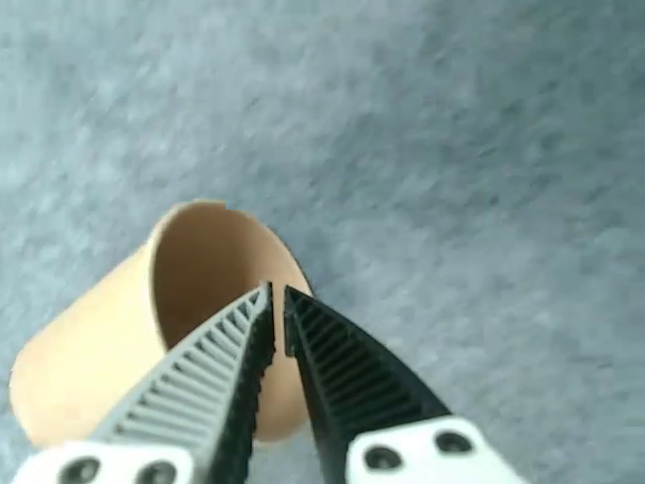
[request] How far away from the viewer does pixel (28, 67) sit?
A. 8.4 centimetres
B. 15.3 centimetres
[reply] B
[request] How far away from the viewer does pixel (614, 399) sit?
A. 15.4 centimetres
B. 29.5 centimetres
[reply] A
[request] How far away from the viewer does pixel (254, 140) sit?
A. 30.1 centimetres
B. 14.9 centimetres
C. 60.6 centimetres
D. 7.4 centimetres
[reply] B
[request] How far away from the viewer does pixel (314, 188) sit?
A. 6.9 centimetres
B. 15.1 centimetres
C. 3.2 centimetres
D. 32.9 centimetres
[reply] B
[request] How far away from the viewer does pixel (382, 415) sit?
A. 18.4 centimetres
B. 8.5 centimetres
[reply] B
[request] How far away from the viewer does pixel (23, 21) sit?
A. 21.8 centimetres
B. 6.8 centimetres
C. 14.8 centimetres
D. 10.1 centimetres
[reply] C
